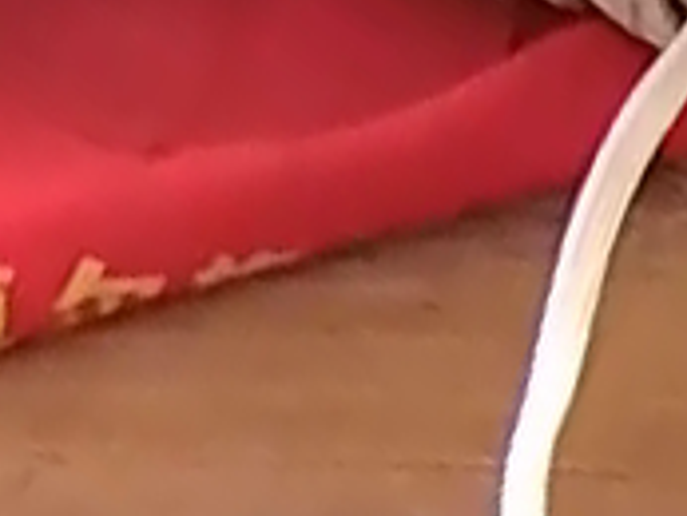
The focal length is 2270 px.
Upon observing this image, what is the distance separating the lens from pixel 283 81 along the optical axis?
0.448 meters

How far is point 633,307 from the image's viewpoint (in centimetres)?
41.6

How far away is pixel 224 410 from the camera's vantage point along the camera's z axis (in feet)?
1.337

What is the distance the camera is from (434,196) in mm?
422

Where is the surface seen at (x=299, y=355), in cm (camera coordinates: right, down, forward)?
(-0.8, 1.8, 41.6)

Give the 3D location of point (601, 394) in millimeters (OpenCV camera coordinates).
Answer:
(45, 24, 398)

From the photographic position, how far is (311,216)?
416mm

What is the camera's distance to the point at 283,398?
0.410 metres

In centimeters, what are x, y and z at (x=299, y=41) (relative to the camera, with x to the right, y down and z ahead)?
(-0.8, -4.3, 45.7)

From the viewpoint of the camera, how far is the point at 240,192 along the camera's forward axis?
406 millimetres

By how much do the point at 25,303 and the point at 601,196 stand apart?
105 mm

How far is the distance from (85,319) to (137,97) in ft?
0.175

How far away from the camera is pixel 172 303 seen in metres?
0.421

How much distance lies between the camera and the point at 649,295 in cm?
41.8

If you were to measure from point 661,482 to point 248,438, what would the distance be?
0.073 m
